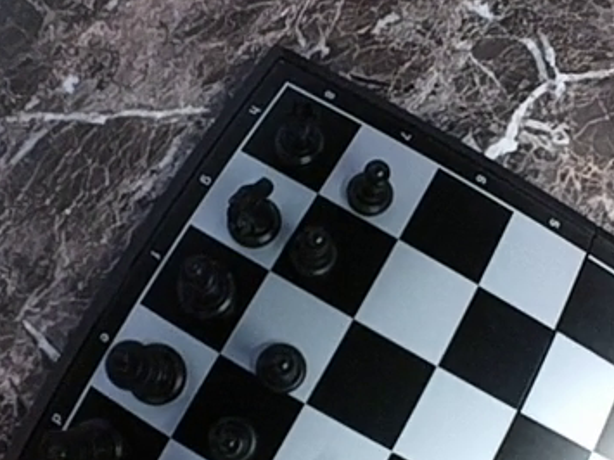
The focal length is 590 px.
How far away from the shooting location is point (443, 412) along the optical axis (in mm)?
182

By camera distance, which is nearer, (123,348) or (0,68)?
(123,348)

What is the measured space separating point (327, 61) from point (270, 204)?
0.08 meters

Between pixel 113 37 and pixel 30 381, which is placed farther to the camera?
pixel 113 37

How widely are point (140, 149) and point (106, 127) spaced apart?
1.9 centimetres

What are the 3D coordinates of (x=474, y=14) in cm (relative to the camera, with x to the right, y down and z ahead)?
(7.4, -9.9, 25.1)

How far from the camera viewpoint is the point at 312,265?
188mm

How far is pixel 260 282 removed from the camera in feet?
0.64

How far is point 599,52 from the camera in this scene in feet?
0.82

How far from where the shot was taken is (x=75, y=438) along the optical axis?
0.17 meters

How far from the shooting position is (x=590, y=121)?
9.33 inches

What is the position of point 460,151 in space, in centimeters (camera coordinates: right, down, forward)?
(5.6, -2.9, 21.2)

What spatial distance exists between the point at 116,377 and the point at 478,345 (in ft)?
0.38

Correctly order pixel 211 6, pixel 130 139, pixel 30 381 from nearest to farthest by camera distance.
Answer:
pixel 30 381 → pixel 130 139 → pixel 211 6

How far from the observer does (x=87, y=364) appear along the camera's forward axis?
18.3 centimetres

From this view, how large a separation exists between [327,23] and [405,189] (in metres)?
0.09

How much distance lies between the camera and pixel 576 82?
24.3cm

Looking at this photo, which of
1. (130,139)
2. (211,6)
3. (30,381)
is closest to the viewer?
(30,381)

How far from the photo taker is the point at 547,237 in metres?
0.20

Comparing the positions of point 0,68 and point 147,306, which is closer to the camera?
point 147,306

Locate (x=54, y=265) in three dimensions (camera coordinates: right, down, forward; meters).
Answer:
(-0.095, 0.012, 0.210)

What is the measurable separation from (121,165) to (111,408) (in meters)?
0.09

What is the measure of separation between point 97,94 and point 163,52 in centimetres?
3.2
